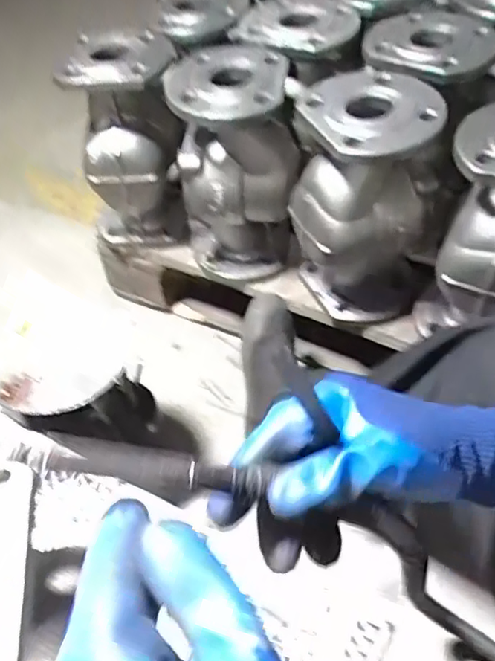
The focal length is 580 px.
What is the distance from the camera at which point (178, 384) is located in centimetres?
93.9

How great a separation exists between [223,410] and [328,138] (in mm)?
449

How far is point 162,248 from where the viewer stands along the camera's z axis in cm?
94.8

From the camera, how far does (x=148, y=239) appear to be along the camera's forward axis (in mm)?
946

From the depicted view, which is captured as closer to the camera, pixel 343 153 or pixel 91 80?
pixel 343 153

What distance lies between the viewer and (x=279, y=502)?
0.28 m

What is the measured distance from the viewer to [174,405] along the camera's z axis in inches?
35.71

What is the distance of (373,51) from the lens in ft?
2.44

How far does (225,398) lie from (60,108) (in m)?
0.86

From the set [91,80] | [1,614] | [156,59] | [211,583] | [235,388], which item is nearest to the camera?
[211,583]

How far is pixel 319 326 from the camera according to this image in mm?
878

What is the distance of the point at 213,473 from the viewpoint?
11.21 inches

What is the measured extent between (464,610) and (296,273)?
51.1 cm

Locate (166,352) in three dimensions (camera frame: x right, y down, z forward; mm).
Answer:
(-138, 39, 986)

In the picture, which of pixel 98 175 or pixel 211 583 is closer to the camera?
pixel 211 583

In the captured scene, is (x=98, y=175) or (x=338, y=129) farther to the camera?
(x=98, y=175)

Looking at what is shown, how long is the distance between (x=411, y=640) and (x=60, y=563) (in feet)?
1.60

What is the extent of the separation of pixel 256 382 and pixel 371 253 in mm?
224

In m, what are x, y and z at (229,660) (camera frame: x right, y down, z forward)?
(-0.006, 0.107, 0.183)

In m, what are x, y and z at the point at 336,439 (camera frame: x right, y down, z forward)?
(0.048, 0.060, 0.315)

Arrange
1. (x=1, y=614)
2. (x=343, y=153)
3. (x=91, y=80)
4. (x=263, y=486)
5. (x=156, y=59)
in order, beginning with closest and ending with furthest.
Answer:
(x=1, y=614)
(x=263, y=486)
(x=343, y=153)
(x=91, y=80)
(x=156, y=59)

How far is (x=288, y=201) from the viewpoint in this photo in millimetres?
812

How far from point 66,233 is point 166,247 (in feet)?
1.10
